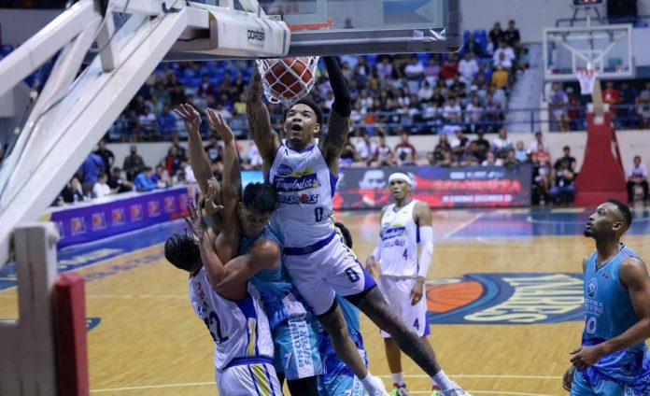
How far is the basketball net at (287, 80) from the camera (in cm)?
575.4
